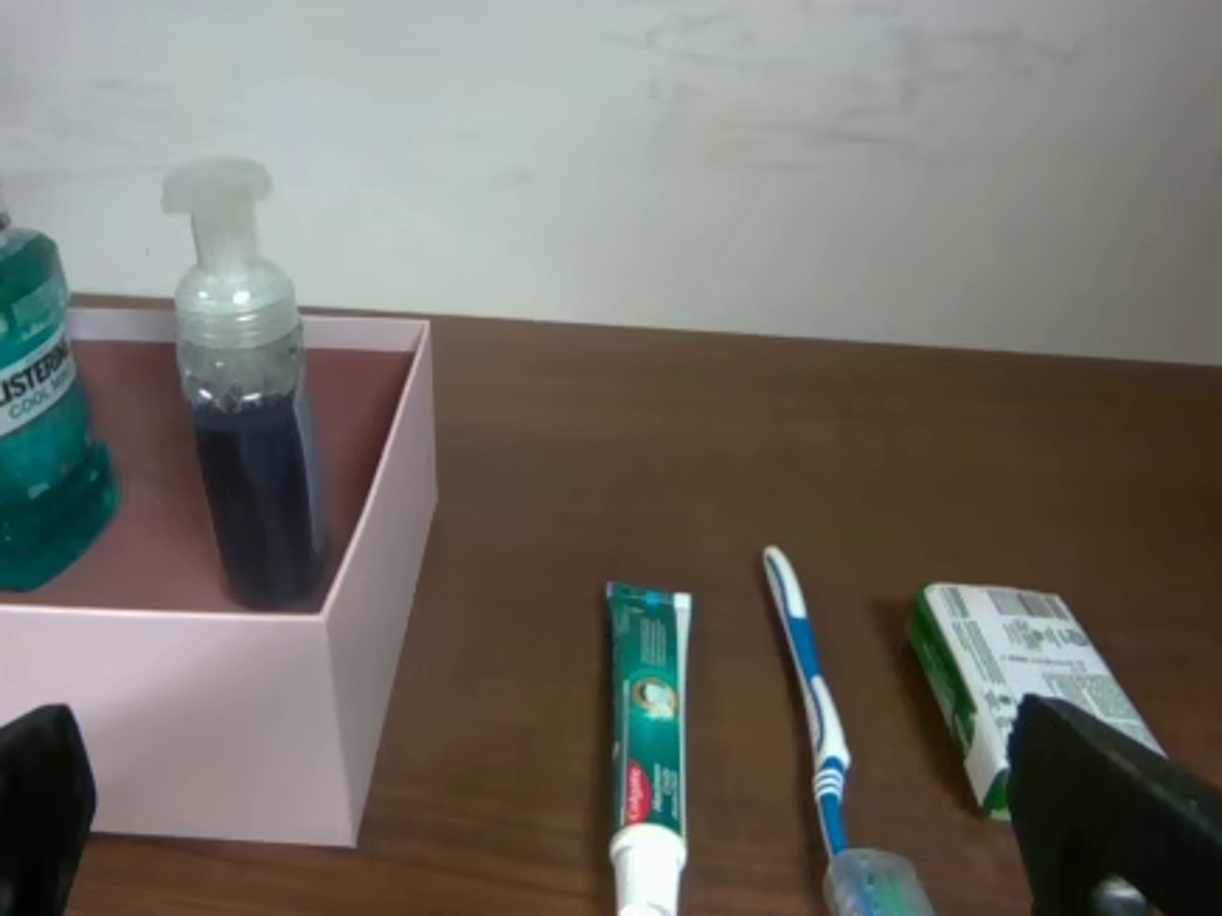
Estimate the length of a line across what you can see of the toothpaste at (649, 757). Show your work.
Actual size: about 2.2 cm
Opposite edges: (613, 757), (684, 757)
Size in the image = 684 - 613 = 71 px
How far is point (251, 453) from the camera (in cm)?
33.1
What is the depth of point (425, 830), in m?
0.283
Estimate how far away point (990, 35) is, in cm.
51.5
